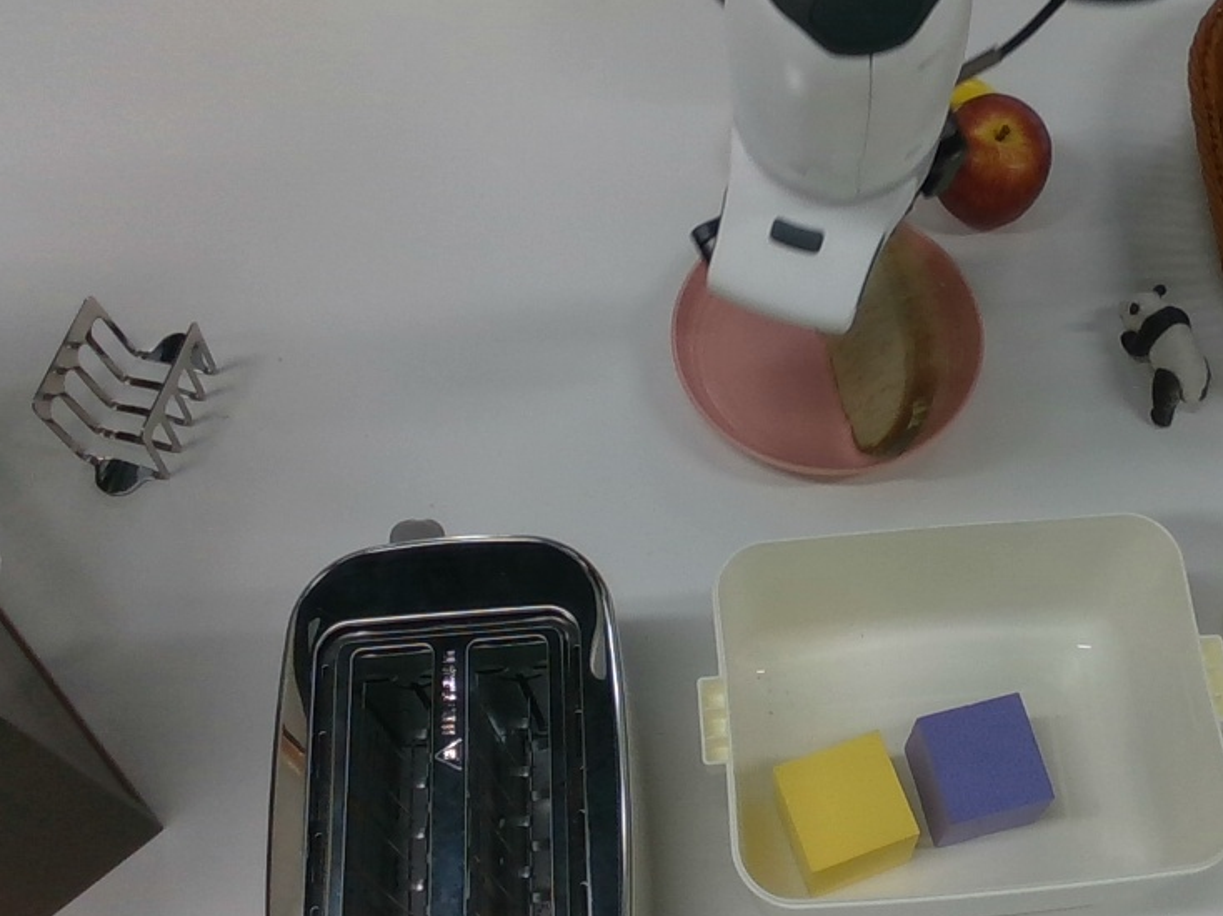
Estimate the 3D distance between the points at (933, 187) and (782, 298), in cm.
18.3
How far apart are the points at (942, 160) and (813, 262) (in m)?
0.153
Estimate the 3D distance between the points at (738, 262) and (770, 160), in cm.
4.6
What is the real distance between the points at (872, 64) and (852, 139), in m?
0.049
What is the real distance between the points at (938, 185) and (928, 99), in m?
0.247
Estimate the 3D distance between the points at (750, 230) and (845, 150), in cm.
7.8
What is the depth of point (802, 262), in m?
0.607
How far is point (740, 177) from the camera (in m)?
0.603
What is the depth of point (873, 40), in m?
0.474
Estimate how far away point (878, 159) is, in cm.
56.4
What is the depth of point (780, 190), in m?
0.601
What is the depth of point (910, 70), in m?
0.489
